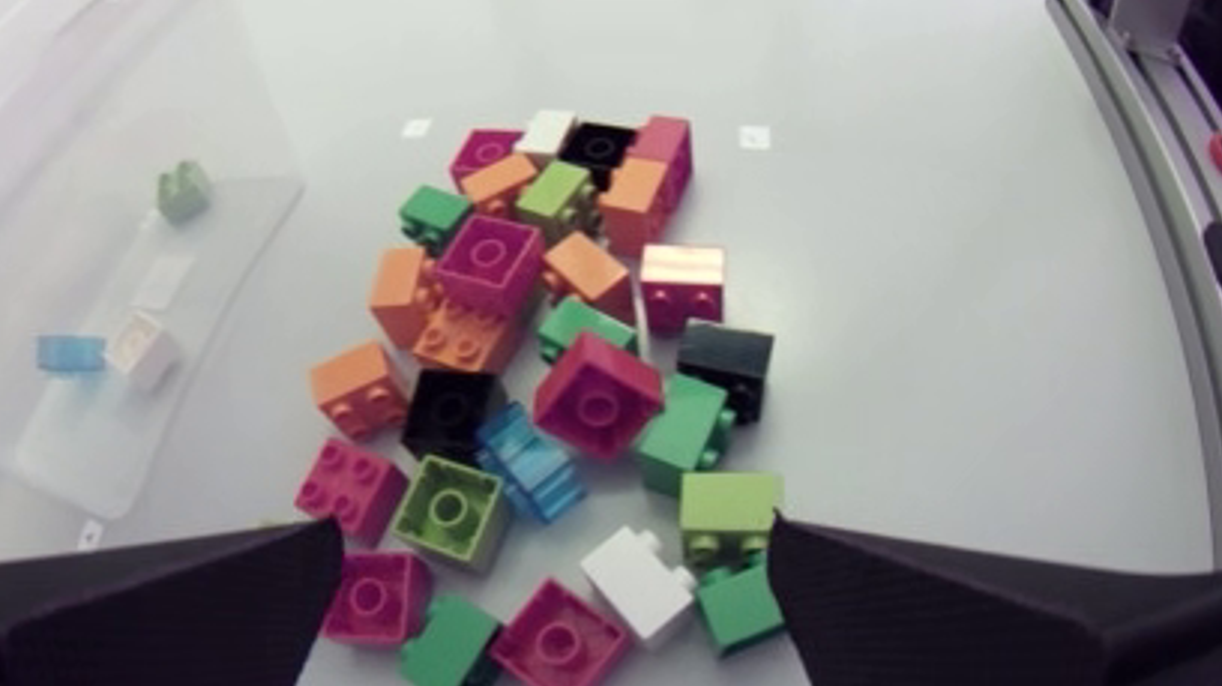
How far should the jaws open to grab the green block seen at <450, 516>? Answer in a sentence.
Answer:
My estimate is 0.037 meters.
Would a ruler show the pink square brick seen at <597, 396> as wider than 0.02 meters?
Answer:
yes
